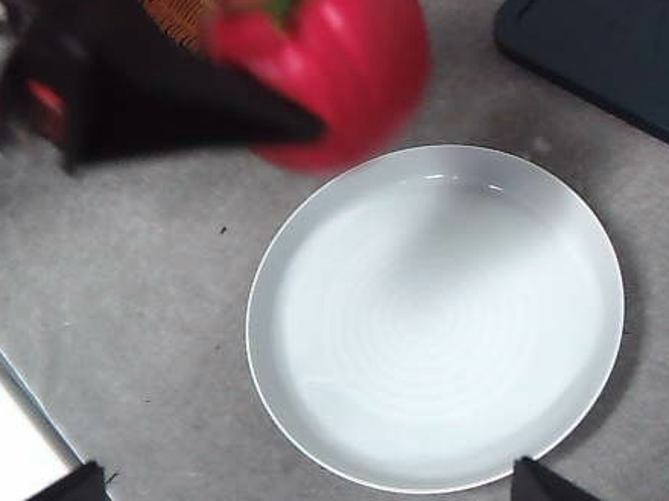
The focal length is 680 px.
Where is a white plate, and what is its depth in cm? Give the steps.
Position in the image: (437, 310)
Edge pixels: (247, 319), (622, 319)
Size in pixels = 622 - 247 = 375 px
Real size ~ 18.3 cm
Distance from the camera = focal length * real size / size in pixels = 680 * 18.3 / 375 = 33.2 cm
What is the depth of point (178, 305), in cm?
40.9
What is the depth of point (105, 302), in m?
0.43
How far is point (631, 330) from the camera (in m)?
0.32
